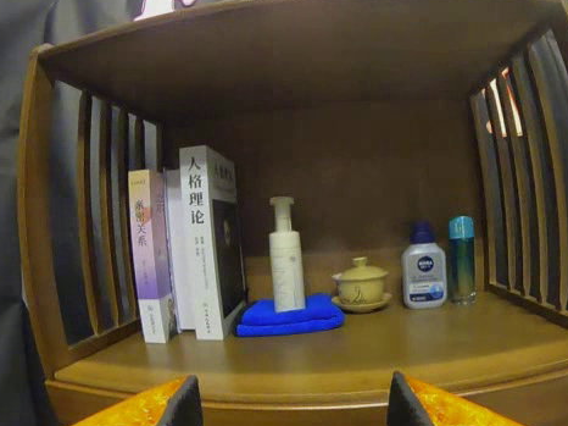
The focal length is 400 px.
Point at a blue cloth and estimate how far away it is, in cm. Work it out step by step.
Pixel: (262, 321)
Endpoints: (239, 321), (341, 310)
Span in pixels = sqrt((341 - 239)^2 + (321 - 310)^2) = 103 px
Real span ≈ 12.7 cm
Depth = focal length * real span / span in pixels = 400 * 12.7 / 103 = 49.3 cm
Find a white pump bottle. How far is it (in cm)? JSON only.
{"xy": [284, 239], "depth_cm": 54.0}
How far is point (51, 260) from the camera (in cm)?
34.4
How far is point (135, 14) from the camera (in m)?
1.168
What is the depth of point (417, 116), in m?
0.636
